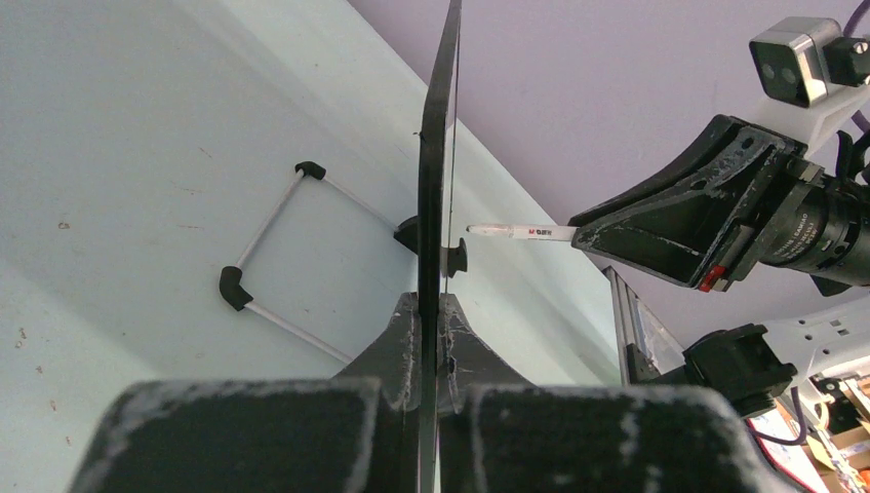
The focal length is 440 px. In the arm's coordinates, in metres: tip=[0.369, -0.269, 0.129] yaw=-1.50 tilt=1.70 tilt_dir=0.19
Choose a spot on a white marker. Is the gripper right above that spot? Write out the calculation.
White marker: pixel (523, 231)
Going straight down, the gripper lands at: (262, 443)
Gap right in the image ≈ 0.092 m
Gap up in the image ≈ 0.133 m
Image right, in the arm's axes = (cos(yaw), sin(yaw)) = (cos(-1.50), sin(-1.50)) = (0.071, -0.997)
Image up, in the arm's axes = (-sin(yaw), cos(yaw)) = (0.997, 0.071)
Move = gap right × image right + gap up × image up = 0.092 × (0.071, -0.997) + 0.133 × (0.997, 0.071) = (0.139, -0.082) m
Target = tip + move = (0.369, -0.269) + (0.139, -0.082) = (0.508, -0.351) m
Distance to move = √(0.139² + (-0.082)²) = 0.161 m
Lined up (within 0.02 m)? 0.161 ≥ 0.02, so no
